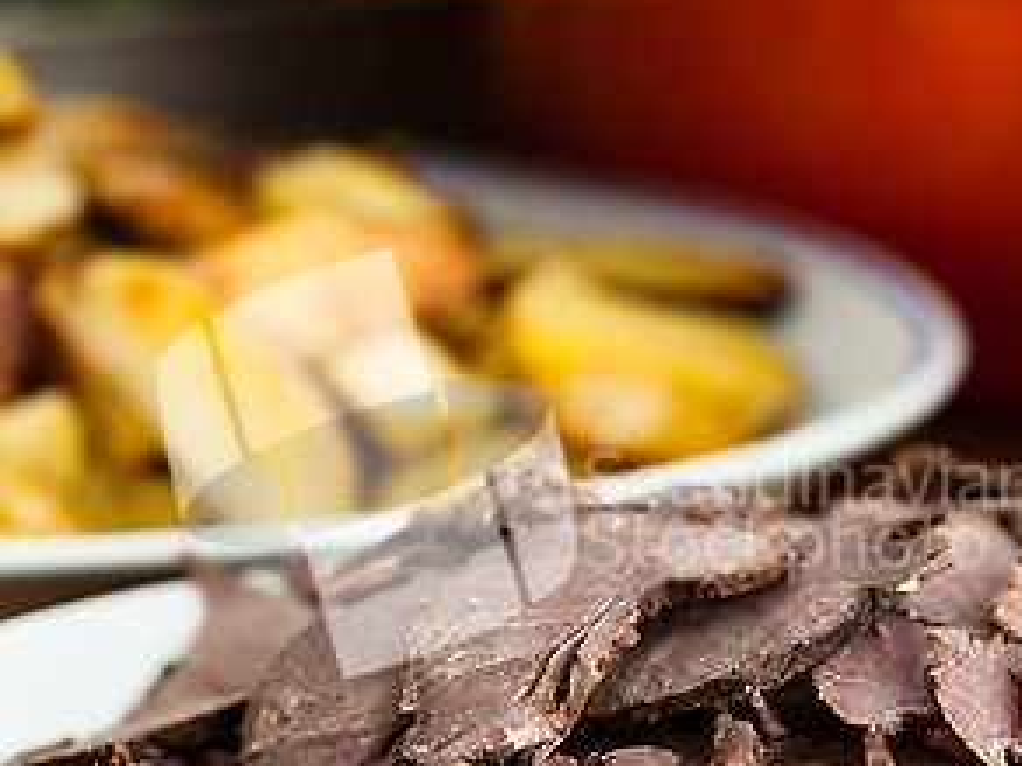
**Question:** How far from the camera would you say the roasted potato wedge at (642, 369) is?
**Answer:** 77.0 cm

**Question:** Find the depth of pixel (292, 442).
**Answer:** 71.2 cm

**Question:** What's the camera depth reading for pixel (320, 75)?
**Answer:** 103.0 cm

**Question:** Estimate how far from the lens pixel (456, 652) is.
**Answer:** 56.8 cm

